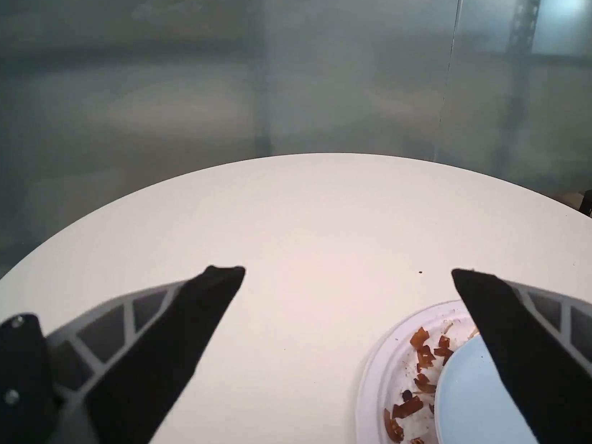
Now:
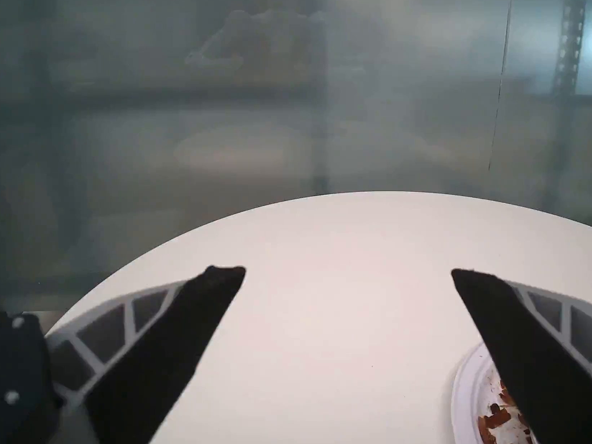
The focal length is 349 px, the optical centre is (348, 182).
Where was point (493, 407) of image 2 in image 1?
[405, 394]
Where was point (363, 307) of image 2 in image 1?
[287, 282]
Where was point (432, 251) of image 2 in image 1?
[368, 218]
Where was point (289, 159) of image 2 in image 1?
[228, 117]
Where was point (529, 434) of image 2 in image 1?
[435, 425]
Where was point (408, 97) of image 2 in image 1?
[356, 52]
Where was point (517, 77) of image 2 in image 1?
[473, 32]
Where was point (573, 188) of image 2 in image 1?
[526, 148]
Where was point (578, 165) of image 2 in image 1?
[532, 125]
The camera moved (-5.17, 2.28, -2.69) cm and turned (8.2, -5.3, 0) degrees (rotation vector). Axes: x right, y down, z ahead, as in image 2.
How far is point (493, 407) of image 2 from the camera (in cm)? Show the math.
In image 1: (405, 394)
Lens distortion: too large to triangulate
Estimated depth ≈ 28.3 cm
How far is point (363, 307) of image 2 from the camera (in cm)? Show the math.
In image 1: (287, 282)
Lens distortion: small
Without the rotation = (287, 282) rotated by (-8.2, 5.3, 0) degrees = (318, 337)
Disparity in x = 318 − 363 = -45 px
Pixels from centre = 318 − 348 = -30 px
Depth = (focal length × move right − pixels from centre × move ahead) / disparity = (349 × (-5.17) − (-30) × (-2.69)) / (-45) = (-1804.33 − 80.7) / (-45) = -1885.03 / (-45) = 41.9 cm
